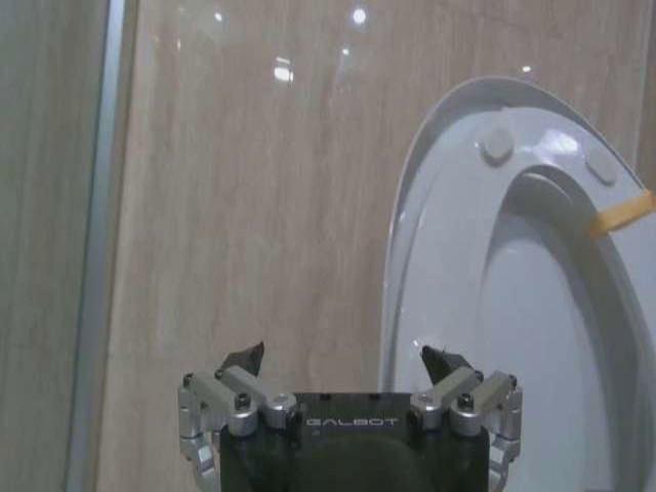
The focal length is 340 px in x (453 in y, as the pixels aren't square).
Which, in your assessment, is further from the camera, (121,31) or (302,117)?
(302,117)

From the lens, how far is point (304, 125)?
2.065 ft

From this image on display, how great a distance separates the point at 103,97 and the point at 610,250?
69.5 centimetres

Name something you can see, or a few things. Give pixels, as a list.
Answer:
- lid (450, 267)

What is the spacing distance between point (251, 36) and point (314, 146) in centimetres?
18.9

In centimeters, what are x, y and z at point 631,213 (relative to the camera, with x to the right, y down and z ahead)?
(33.9, -3.3, 37.0)

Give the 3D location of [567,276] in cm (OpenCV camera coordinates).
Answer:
(28.5, 2.2, 39.7)

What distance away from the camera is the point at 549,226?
390 millimetres

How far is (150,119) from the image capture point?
0.548m

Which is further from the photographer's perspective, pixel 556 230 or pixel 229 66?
pixel 229 66

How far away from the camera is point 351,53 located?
643 millimetres

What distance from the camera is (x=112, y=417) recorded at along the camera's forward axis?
56.8 centimetres

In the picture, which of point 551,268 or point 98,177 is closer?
point 551,268

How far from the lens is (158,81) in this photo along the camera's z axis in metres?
0.550

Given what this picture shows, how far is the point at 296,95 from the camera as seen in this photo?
2.057ft

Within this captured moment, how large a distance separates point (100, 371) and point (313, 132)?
0.489 metres

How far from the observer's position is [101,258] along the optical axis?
517mm

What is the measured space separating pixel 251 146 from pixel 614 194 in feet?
1.756
